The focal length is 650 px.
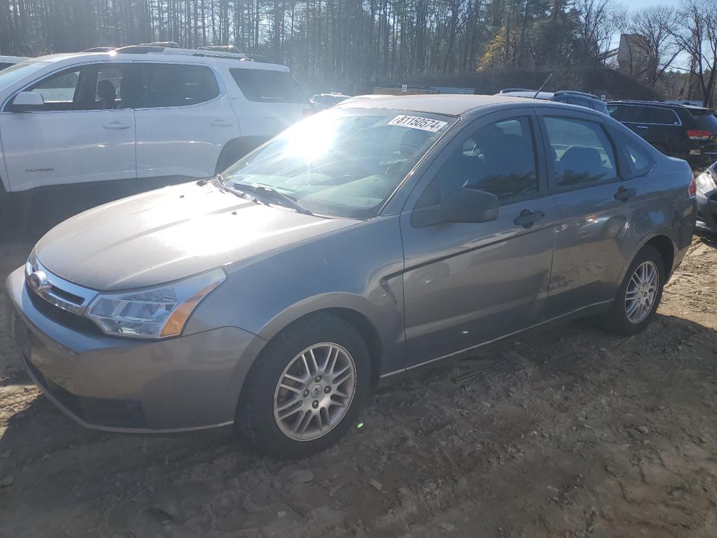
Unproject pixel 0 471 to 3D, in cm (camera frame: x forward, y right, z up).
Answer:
(295, -166, -94)

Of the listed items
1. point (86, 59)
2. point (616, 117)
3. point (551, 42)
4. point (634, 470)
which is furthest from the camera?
point (551, 42)

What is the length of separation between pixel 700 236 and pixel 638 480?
6688mm

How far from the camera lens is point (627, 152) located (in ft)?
15.6

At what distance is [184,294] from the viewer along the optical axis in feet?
8.86

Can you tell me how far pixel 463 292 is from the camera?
3.58 m

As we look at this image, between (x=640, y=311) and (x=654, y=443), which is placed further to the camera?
(x=640, y=311)

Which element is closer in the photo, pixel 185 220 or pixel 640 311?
pixel 185 220

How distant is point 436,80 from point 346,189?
56.2 meters

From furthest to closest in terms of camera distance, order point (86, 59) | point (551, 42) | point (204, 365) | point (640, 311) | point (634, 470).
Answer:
point (551, 42) > point (86, 59) > point (640, 311) > point (634, 470) > point (204, 365)

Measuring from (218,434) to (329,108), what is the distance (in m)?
2.55

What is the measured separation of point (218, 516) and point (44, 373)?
1034 millimetres

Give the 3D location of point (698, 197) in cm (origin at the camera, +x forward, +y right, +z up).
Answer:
(863, 444, 93)

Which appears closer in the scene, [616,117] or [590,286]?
[590,286]

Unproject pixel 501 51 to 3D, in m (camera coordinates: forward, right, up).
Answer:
(63.45, 13.79, 21.03)

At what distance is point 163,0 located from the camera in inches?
2116

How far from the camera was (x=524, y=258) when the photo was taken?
12.7ft

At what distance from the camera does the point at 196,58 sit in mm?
7531

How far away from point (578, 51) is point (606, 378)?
216 ft

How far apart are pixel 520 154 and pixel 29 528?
325 cm

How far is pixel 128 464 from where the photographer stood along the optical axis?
307 centimetres

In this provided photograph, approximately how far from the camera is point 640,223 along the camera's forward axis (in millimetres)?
4665

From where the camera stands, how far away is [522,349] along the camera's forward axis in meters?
4.68
